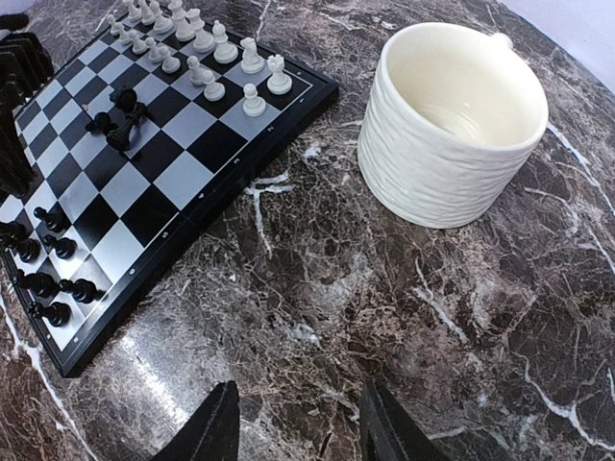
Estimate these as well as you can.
what depth is the spot at pixel (251, 360) at
In cm, please. -> Somewhere near 18.1 cm.
What's the distance from my viewpoint to the spot at pixel (216, 37)? In cm, please. -> Around 21.8 cm.
Between the spot at pixel (524, 109) and the spot at pixel (260, 243), which is nearer the lens? -> The spot at pixel (524, 109) is nearer.
Please report the distance between the lens and the spot at pixel (487, 286). In cm, please. -> 18.3 cm from the camera.
